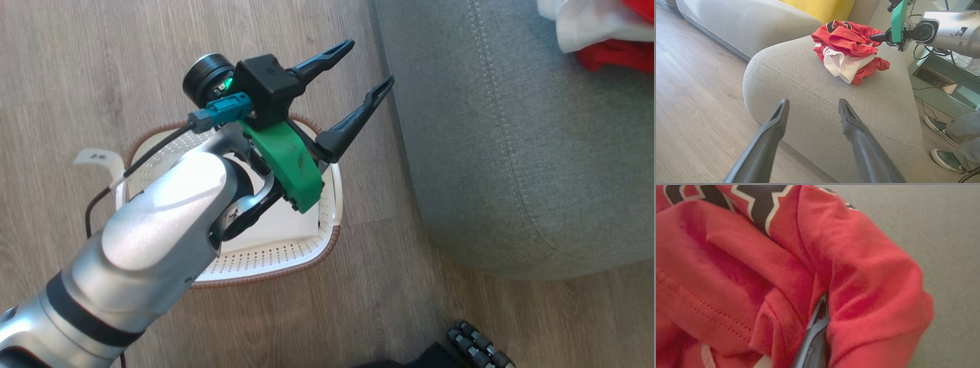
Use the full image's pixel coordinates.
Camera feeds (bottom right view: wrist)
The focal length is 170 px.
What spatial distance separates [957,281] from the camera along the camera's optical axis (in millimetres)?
215

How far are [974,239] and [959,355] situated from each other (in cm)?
19.2

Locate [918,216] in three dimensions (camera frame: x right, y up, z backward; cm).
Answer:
(16.6, 9.8, -26.2)

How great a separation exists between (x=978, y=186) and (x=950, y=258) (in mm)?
227

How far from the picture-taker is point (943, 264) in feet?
0.736

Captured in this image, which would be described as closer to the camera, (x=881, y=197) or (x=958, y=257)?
(x=958, y=257)

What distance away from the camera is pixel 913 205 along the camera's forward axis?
274 millimetres

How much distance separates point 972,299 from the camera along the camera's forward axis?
20.6 cm

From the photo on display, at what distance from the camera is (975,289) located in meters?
0.212

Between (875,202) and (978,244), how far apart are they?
179mm

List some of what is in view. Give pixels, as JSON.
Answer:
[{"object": "red jersey", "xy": [757, 260]}]

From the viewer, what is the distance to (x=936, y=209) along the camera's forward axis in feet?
0.898

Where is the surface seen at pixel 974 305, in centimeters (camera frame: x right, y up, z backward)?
(20.3, -3.8, -20.2)

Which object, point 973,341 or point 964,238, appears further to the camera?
point 964,238

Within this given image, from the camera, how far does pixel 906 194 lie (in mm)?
285

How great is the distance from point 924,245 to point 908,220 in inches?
1.93

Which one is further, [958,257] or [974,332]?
[958,257]

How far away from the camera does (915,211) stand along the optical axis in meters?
0.267
